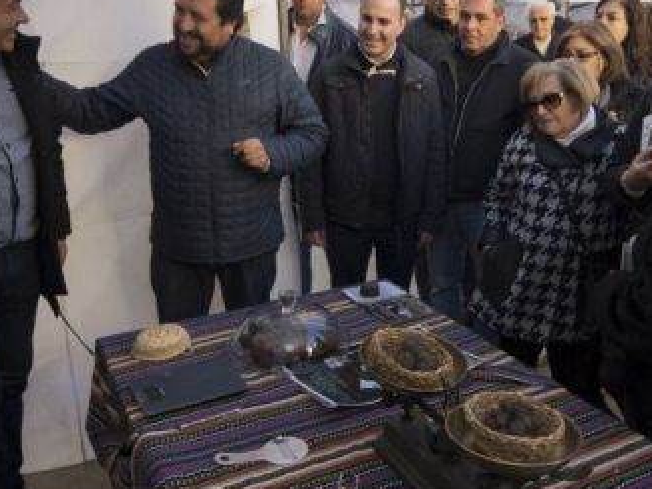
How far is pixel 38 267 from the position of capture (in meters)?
2.54

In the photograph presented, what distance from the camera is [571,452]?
1107 mm

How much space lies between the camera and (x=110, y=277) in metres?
3.28

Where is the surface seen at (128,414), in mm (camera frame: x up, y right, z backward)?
(-384, -441, -1670)

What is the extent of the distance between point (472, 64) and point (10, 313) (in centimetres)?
238

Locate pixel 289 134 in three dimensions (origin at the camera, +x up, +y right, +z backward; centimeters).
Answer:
(44, -14, -288)

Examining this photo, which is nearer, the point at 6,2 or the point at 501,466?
the point at 501,466

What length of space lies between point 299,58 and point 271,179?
126cm

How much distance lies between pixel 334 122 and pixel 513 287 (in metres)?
1.23

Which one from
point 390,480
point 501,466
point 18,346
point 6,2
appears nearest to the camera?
point 501,466

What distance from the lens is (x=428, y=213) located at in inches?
134

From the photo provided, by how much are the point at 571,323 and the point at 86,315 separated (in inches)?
82.0

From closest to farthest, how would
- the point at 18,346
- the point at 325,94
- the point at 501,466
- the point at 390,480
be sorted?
the point at 501,466, the point at 390,480, the point at 18,346, the point at 325,94

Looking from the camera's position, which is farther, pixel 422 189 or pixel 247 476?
pixel 422 189

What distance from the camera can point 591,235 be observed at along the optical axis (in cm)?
236

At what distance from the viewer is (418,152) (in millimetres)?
3278

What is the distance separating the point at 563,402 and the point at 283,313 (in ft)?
2.82

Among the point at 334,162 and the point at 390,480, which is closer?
the point at 390,480

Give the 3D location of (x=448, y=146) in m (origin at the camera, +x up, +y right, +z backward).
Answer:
(0.49, 0.62, -3.52)

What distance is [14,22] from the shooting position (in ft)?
7.12

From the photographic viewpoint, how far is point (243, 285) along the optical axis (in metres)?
2.95

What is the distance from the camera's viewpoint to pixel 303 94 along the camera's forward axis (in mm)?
2901

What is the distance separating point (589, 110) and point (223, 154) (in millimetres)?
1348
